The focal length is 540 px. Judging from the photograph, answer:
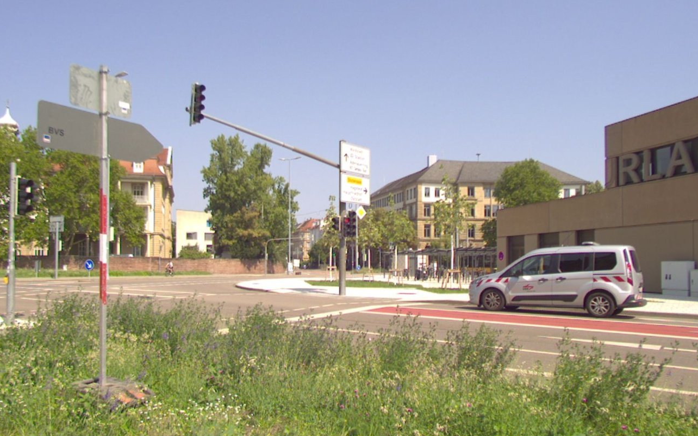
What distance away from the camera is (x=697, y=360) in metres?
8.19

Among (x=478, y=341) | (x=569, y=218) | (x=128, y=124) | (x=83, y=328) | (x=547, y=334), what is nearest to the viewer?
(x=128, y=124)

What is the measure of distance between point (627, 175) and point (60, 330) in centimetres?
2546

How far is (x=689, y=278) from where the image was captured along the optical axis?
21396 millimetres

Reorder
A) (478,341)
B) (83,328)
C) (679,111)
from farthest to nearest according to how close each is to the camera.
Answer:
(679,111) → (478,341) → (83,328)

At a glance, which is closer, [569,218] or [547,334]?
[547,334]

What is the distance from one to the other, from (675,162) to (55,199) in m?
63.2

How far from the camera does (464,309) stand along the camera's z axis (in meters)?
15.7

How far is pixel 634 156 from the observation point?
974 inches

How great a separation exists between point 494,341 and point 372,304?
789 cm

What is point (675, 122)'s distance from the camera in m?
22.9

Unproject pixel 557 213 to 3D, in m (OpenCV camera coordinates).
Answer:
(10.86, -0.21, 29.37)

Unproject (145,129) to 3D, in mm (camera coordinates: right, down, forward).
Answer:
(-1875, -787, 4917)

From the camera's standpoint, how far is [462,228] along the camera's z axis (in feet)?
83.4

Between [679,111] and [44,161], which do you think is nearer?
[679,111]

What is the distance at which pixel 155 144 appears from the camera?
16.2 ft

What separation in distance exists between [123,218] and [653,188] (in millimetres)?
64203

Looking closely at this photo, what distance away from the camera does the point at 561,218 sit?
29.1 meters

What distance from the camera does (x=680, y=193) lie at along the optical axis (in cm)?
2255

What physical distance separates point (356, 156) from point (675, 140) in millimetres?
12754

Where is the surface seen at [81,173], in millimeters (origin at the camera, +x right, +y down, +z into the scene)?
(-33977, -5462, 66844)

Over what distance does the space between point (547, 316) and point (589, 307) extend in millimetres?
1035

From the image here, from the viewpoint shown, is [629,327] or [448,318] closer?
[629,327]
